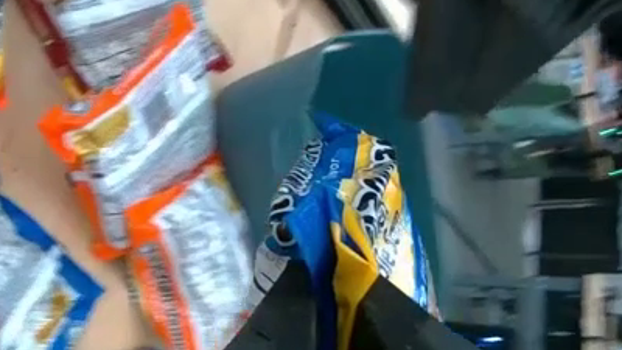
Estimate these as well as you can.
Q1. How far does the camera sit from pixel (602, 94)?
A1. Around 3.30 m

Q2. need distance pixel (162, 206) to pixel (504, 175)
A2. Around 3.95 m

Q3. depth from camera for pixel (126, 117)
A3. Around 0.28 m

